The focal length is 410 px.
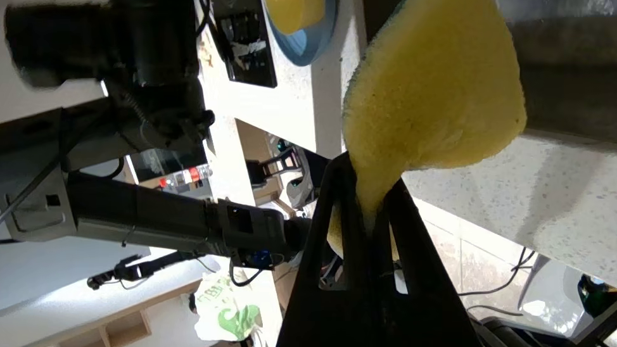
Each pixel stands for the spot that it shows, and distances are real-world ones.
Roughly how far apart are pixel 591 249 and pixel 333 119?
1.256 ft

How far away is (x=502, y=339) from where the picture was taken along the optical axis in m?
0.546

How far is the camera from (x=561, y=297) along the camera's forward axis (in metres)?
1.045

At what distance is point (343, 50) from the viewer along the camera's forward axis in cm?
52.4

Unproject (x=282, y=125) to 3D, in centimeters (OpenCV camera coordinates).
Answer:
(-5.0, -9.3, 80.1)

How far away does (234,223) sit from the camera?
23.36 inches

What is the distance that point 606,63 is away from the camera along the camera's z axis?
0.426 meters

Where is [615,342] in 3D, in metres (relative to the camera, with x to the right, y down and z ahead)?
(0.667, 0.367, 0.841)

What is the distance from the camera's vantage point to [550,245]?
0.318m

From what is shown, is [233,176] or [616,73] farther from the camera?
[233,176]

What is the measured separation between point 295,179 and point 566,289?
1.978 m

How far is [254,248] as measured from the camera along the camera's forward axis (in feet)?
1.952

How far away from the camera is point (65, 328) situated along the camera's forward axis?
319.0cm

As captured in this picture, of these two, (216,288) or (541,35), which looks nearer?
(541,35)

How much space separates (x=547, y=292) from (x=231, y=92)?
39.92 inches

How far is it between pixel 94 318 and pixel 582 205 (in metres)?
3.742

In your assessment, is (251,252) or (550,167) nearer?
(550,167)

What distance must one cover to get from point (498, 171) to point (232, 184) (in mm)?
1194

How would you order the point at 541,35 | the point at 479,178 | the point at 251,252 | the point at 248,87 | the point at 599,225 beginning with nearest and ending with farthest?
the point at 599,225, the point at 479,178, the point at 541,35, the point at 251,252, the point at 248,87

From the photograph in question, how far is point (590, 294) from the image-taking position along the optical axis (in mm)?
985

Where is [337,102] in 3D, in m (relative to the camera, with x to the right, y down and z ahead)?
(0.041, -0.100, 0.580)

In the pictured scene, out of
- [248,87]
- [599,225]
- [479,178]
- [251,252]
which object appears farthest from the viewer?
[248,87]

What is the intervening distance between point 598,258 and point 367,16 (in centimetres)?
35.0
